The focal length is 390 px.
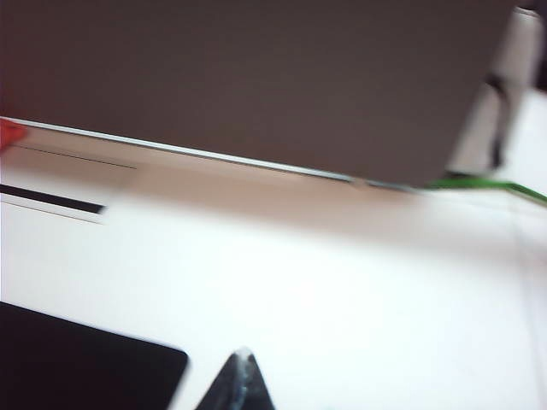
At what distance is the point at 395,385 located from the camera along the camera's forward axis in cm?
35.7

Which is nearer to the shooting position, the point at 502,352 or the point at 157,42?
the point at 502,352

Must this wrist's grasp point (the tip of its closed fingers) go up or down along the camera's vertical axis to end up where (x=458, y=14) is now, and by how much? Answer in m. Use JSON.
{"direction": "up", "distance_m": 0.203}

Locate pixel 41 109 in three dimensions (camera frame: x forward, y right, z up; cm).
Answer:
(59.9, -36.4, 14.4)

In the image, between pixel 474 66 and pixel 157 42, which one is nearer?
pixel 474 66

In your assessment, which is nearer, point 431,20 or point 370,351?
point 431,20

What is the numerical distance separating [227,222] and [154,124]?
0.18m

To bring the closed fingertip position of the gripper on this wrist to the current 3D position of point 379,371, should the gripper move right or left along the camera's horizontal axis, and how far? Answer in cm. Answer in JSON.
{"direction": "right", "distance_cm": 10.4}

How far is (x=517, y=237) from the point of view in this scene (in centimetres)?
46.7

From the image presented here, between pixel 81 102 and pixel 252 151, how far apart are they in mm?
259

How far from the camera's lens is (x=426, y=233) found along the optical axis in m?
0.47

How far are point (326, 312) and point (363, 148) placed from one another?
20.2cm

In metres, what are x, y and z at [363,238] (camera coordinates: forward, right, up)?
(0.472, 0.103, -0.042)

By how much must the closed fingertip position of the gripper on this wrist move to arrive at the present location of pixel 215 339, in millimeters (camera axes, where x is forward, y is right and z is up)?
(296, -54, -99)

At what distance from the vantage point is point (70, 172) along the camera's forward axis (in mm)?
571

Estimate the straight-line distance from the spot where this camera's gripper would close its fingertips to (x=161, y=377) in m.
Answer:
0.31

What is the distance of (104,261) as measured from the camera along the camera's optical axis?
46.0 centimetres

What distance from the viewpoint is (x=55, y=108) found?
58.7cm

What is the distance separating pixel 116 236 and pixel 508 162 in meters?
0.54

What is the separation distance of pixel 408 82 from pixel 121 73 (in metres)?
0.35

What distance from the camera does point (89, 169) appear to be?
1.884 feet

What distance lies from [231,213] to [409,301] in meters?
0.24

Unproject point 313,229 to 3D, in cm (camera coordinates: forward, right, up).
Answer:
(48.5, 4.3, -3.2)

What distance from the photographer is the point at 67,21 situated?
1.524 ft

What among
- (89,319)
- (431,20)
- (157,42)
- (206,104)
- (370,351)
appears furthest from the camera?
(206,104)

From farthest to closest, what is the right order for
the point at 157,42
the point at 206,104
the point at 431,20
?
1. the point at 206,104
2. the point at 157,42
3. the point at 431,20

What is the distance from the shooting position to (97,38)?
1.544 ft
